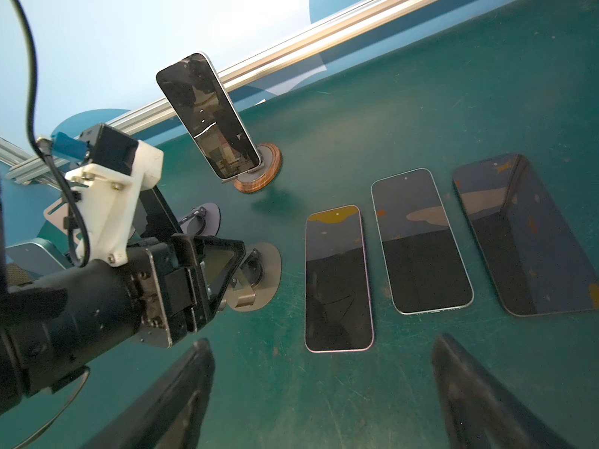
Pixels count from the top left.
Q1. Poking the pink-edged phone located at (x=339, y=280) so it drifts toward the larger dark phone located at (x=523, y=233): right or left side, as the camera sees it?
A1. left

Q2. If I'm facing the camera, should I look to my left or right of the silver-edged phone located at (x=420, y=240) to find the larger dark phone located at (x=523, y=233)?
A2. left

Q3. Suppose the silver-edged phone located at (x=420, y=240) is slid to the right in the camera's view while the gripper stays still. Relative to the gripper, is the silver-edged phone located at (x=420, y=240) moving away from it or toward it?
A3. away from it

